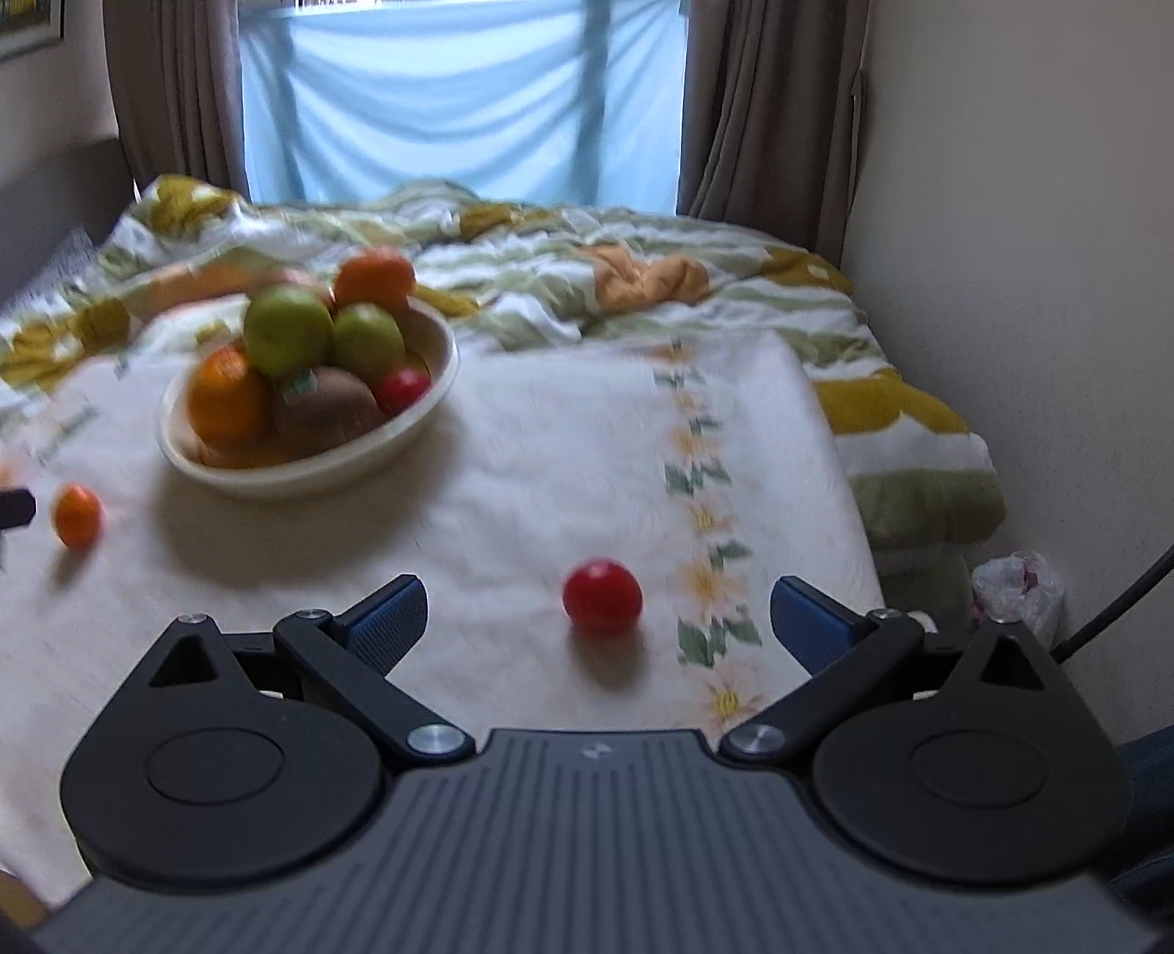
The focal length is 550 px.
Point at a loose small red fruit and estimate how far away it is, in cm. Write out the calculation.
Pixel: (602, 596)
Edge pixels: (584, 563), (621, 636)
Apparent size = √((621 − 584)² + (636 − 563)²) = 82 px
Actual size ≈ 3.3 cm
Distance from the camera = focal length × actual size / apparent size = 550 × 3.3 / 82 = 22.1 cm
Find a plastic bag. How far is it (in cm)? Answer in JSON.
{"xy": [1017, 588], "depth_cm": 52.9}
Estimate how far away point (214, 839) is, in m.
0.033
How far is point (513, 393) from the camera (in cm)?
33.6
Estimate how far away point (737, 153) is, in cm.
116.4
